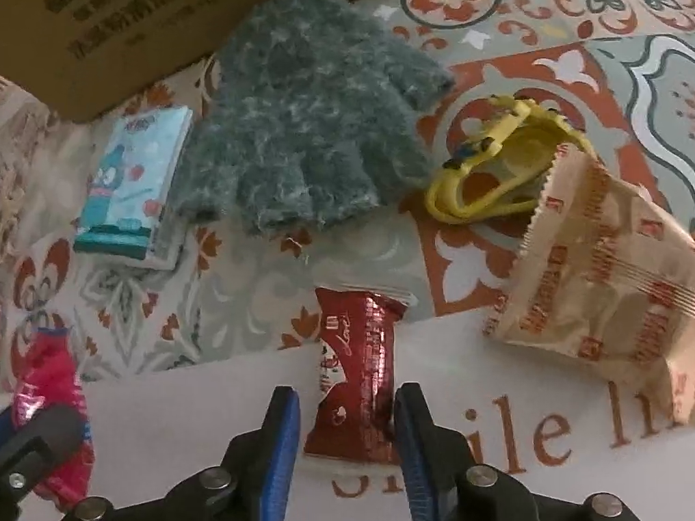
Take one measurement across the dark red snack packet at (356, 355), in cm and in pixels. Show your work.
Physical size: about 5.1 cm
Endpoints: (350, 460), (360, 289)
Apparent size = sqrt((360 - 350)^2 + (460 - 289)^2) = 171 px
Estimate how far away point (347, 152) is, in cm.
13.0
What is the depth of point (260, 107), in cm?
14.2
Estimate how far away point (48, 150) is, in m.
0.258
